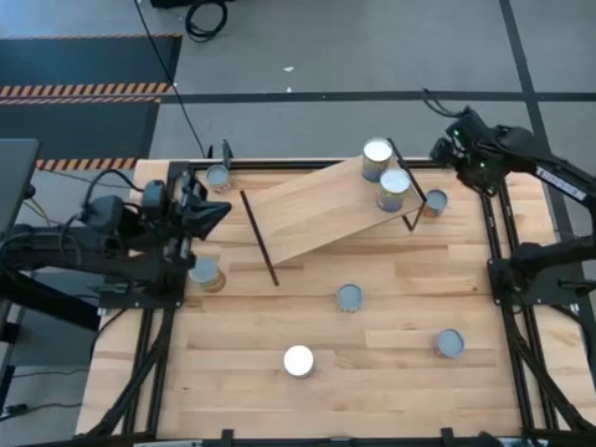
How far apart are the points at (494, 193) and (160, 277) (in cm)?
79.9
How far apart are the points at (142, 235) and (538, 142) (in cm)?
73.4
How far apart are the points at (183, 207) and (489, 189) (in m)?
0.663
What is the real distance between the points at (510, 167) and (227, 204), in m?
0.527
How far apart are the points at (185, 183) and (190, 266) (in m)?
0.161
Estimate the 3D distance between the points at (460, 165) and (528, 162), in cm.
18.8
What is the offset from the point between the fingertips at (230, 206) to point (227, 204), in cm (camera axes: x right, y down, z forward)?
-0.4, -0.4, -0.2
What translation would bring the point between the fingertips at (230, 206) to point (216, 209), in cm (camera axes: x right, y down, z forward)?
-2.2, 0.4, -0.5
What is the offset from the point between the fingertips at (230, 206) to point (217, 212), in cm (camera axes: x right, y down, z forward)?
-2.0, 1.1, -0.5
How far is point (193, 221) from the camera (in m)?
0.666
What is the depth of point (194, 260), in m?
0.669
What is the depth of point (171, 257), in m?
0.623
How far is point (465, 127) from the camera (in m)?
0.797
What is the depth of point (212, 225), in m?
0.685
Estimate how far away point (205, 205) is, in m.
0.682
